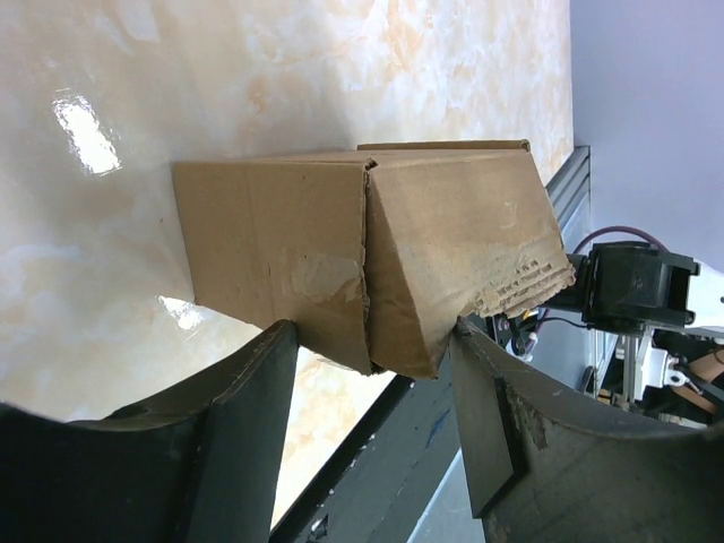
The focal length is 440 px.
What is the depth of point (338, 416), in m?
0.278
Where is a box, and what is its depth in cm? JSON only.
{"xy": [373, 243], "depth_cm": 11.8}
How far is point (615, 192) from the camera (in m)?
0.705
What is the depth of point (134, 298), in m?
0.168
